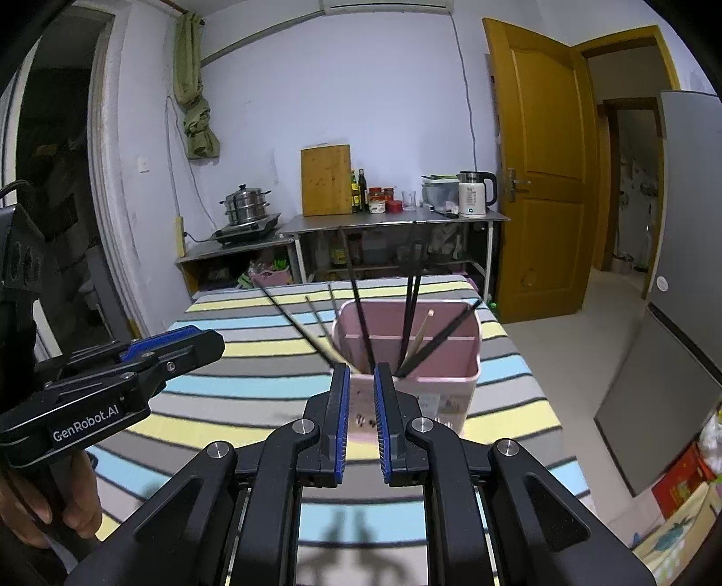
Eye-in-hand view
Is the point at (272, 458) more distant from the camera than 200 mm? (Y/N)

N

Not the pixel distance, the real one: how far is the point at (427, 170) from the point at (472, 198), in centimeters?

48.6

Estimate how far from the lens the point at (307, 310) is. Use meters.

0.607

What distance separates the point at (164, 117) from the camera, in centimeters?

103.6

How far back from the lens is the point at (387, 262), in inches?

66.5

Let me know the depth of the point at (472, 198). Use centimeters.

120.9

